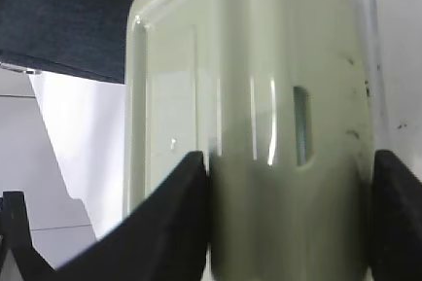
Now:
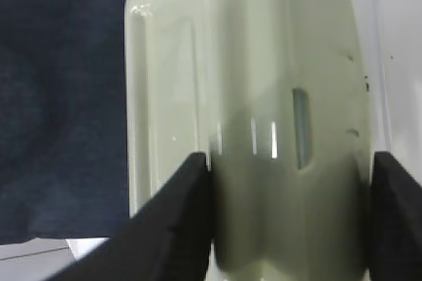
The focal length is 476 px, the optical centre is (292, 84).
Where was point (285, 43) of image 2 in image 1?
moved
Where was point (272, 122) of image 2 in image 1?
moved
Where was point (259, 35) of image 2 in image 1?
moved
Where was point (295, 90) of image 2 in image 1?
moved
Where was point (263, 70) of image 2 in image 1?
moved
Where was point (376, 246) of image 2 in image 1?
on the gripper
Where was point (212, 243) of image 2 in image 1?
on the gripper
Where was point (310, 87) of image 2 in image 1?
moved
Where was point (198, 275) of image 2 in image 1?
on the gripper
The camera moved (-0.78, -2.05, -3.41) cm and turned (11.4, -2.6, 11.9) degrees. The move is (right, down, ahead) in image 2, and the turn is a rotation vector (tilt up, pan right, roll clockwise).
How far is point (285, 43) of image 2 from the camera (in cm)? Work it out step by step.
Same point in image 1: it moved, so can't triangulate
Depth ≈ 10.0 cm
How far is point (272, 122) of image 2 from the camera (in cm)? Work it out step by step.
Same point in image 1: it moved, so can't triangulate
Depth ≈ 9.9 cm
